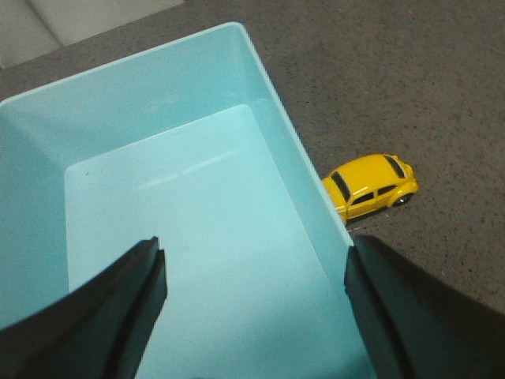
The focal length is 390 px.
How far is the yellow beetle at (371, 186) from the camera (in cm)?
33.3
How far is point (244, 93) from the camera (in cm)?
42.3
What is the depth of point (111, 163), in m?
0.418
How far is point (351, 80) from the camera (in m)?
0.434
